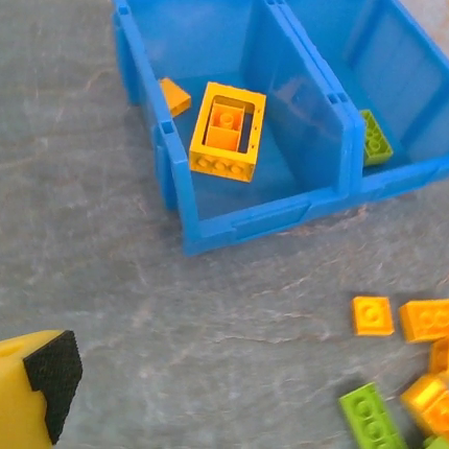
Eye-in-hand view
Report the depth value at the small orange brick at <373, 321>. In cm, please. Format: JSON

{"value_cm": 36.2}

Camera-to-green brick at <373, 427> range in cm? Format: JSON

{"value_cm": 31.8}

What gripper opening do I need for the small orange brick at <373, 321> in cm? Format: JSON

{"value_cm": 3.3}

